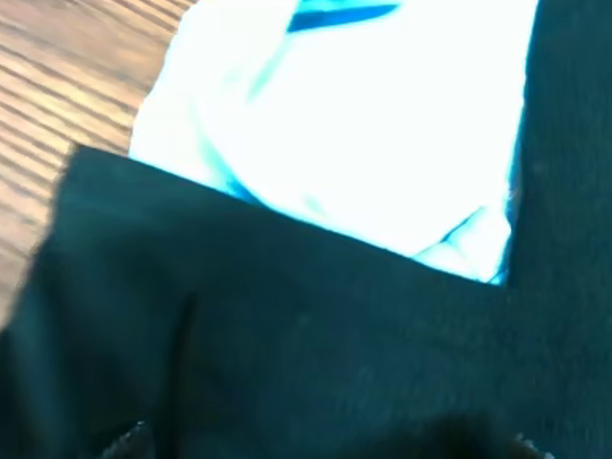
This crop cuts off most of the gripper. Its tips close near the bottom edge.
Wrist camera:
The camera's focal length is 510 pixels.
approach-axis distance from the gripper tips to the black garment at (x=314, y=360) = 2.8 cm.
